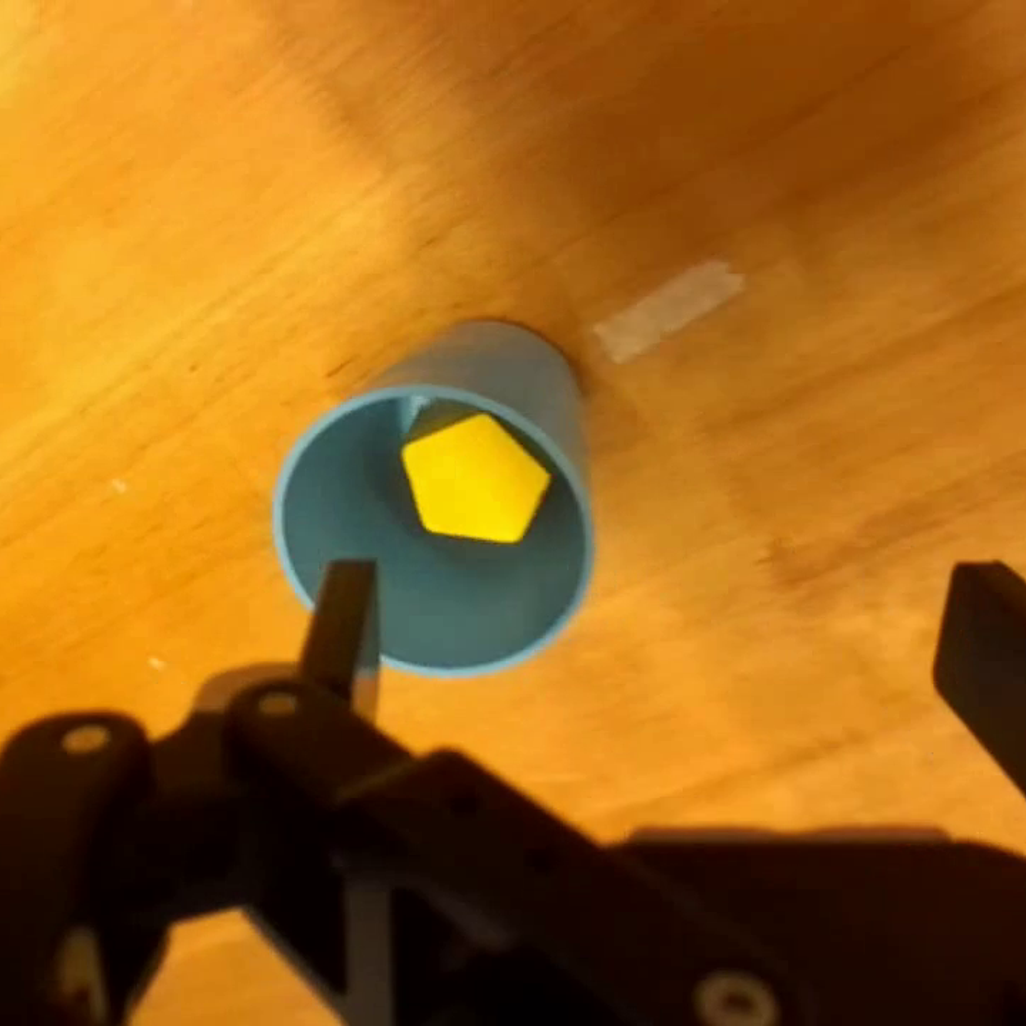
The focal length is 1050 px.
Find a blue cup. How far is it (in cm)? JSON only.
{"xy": [473, 596], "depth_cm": 28.9}
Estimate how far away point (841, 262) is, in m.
0.306
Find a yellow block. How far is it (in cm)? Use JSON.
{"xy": [480, 479], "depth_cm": 28.5}
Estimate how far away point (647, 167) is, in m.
0.304
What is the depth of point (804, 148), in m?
0.294
